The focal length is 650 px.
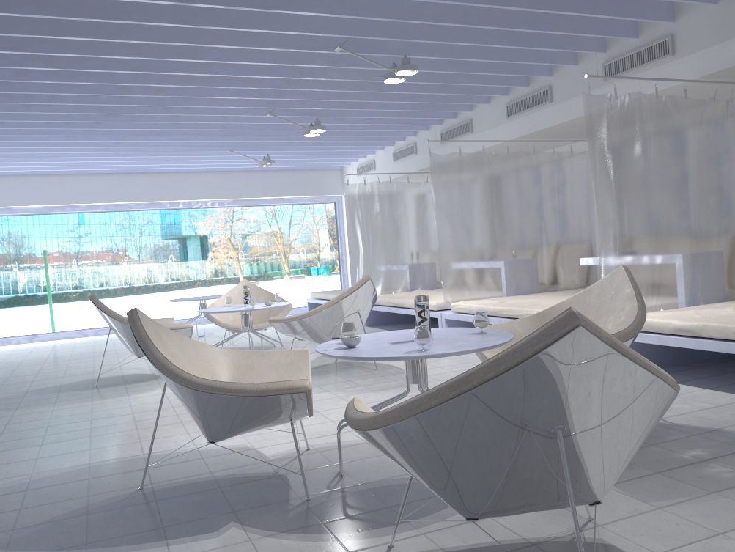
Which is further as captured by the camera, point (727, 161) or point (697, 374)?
point (727, 161)

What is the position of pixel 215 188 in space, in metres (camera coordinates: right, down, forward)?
(-2.44, -1.42, 10.45)

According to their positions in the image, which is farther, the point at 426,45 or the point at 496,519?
the point at 426,45

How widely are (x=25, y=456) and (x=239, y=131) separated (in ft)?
16.9

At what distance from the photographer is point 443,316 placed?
6300mm

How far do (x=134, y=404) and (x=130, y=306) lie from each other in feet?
25.0

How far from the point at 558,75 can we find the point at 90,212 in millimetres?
7184

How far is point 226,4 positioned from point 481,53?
92.6 inches

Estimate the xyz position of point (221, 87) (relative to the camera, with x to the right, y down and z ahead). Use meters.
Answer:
(-1.26, -1.63, 5.63)

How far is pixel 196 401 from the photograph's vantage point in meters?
2.38

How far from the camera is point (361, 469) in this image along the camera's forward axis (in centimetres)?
276

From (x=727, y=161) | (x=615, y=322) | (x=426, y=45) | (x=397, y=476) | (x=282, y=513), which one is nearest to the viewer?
(x=282, y=513)

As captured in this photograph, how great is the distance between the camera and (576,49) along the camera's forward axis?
17.5ft

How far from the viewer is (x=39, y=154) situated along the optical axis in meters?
8.19

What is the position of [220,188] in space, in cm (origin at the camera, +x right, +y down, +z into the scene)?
(-237, -141, 1049)

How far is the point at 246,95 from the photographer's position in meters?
6.04

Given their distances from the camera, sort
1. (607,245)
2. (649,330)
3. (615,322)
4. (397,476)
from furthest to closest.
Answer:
(607,245) → (649,330) → (615,322) → (397,476)

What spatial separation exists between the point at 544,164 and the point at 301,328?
3.34m

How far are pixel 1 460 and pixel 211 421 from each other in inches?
62.6

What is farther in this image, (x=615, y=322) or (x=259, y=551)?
(x=615, y=322)

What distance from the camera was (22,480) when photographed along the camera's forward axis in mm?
2952

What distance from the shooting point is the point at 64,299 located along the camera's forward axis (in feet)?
36.8

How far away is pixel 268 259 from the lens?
41.3 feet
